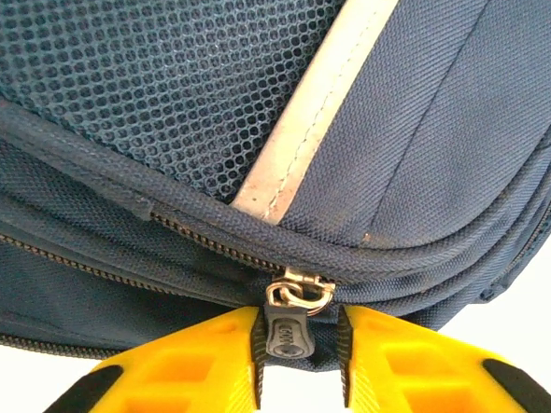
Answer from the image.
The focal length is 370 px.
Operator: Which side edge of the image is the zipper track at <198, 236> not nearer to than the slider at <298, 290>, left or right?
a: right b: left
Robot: a
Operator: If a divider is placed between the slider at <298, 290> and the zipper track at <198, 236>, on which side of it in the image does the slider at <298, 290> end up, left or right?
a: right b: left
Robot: a
